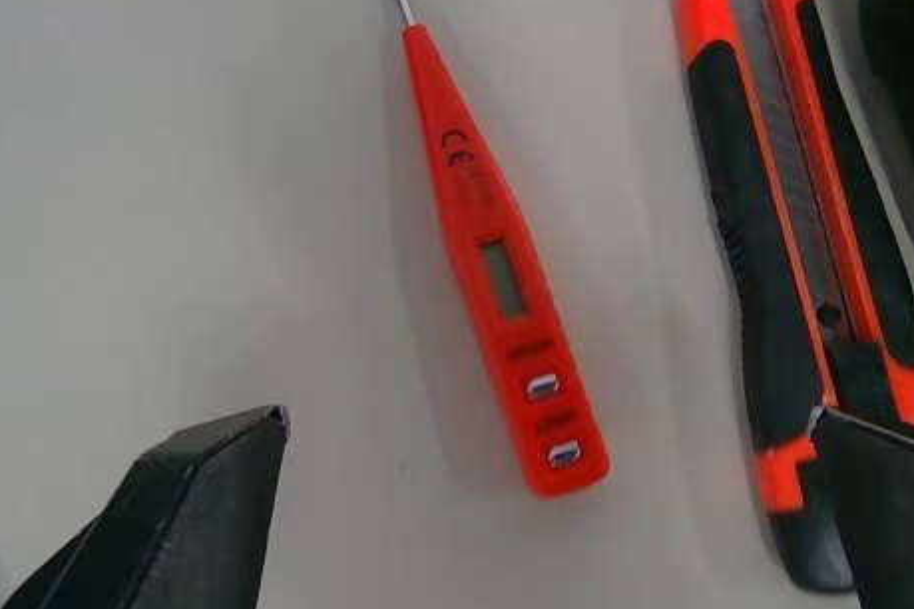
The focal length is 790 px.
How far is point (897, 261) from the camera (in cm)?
16.8
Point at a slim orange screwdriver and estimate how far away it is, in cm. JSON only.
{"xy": [496, 261], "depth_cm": 16.2}
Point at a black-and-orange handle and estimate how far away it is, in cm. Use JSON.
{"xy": [783, 359], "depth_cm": 16.4}
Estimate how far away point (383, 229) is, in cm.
16.9
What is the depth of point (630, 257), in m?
0.175
